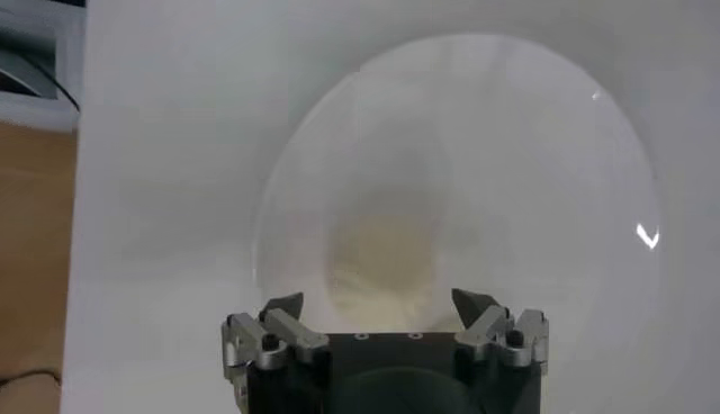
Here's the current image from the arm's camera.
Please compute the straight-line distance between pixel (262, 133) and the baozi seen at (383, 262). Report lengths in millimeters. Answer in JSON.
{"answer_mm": 121}
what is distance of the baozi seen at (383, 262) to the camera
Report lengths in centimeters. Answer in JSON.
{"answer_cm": 26.6}
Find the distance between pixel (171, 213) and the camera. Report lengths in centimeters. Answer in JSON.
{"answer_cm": 23.9}
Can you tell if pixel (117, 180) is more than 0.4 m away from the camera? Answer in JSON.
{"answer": false}
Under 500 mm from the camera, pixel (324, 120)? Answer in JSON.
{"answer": true}
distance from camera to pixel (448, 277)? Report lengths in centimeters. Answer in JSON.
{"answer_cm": 27.8}
